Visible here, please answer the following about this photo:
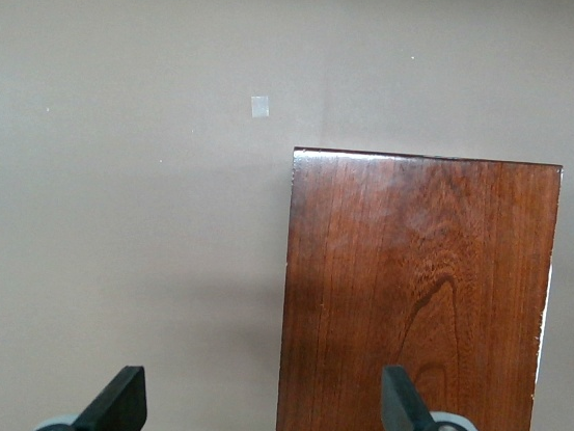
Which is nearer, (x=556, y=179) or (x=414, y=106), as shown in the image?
(x=556, y=179)

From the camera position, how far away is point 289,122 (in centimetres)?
58.8

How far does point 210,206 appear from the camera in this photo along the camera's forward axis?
0.598 metres

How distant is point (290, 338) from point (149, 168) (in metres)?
0.345

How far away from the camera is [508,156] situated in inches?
22.99

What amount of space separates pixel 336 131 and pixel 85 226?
0.401 m

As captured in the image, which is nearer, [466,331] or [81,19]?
[466,331]

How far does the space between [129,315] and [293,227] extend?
361mm

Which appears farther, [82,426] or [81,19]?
[81,19]

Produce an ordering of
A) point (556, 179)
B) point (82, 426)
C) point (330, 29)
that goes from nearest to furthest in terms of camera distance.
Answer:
point (82, 426) < point (556, 179) < point (330, 29)

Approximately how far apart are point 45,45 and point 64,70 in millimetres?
45

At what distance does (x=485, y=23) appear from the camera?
573 mm

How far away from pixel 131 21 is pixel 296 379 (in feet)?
1.754

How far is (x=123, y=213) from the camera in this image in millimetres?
602

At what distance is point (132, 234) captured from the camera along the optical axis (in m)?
0.603

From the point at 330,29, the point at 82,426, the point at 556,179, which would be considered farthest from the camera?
the point at 330,29

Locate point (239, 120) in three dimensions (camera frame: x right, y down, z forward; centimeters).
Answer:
(-6.9, -13.7, 58.9)

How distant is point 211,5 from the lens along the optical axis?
58.0 centimetres

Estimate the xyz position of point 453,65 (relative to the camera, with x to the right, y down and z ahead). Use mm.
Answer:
(238, -214, 578)

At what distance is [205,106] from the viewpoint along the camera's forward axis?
589mm

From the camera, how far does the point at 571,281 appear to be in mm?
591

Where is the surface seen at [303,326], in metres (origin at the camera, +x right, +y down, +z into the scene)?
(0.016, 0.110, 0.393)

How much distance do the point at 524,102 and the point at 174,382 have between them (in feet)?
2.191
